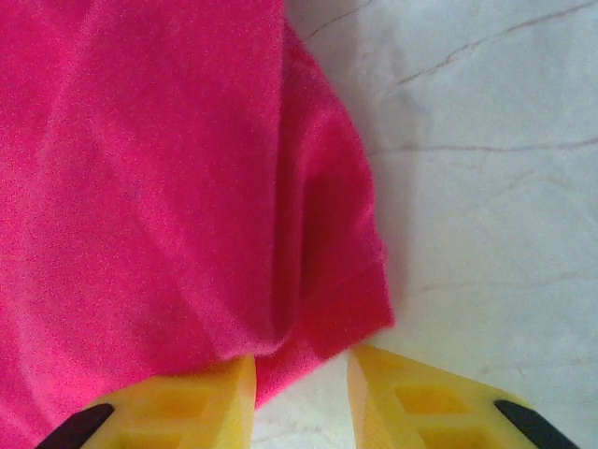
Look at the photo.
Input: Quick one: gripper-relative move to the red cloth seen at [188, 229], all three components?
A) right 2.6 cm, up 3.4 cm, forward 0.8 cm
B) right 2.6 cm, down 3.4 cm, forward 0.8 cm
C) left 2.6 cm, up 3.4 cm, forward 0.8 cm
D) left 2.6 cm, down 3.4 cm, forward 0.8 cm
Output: C)
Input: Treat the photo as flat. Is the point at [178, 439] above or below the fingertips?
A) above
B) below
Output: B)
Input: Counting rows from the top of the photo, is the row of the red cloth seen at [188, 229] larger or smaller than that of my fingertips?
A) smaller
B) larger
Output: A)
